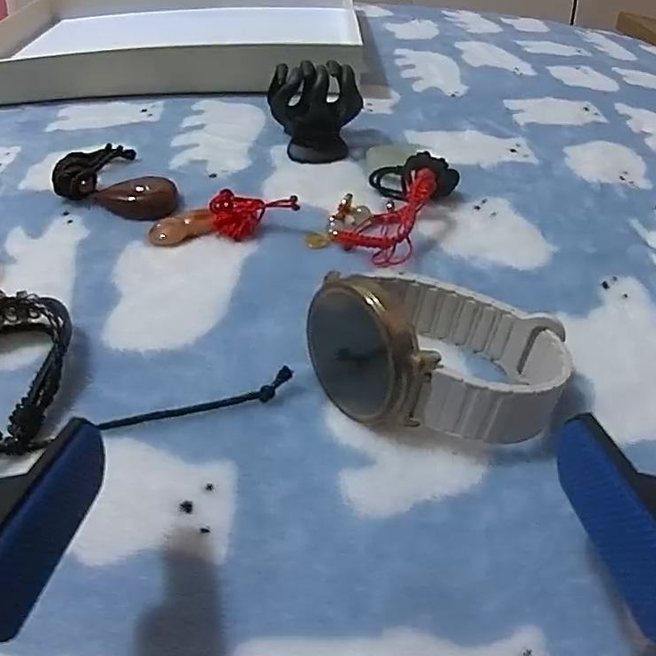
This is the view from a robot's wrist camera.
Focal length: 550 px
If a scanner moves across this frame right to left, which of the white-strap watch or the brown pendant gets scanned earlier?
The white-strap watch
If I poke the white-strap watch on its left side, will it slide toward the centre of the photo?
No
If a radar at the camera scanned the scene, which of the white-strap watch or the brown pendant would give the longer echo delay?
The brown pendant
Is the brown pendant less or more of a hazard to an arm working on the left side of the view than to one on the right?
More
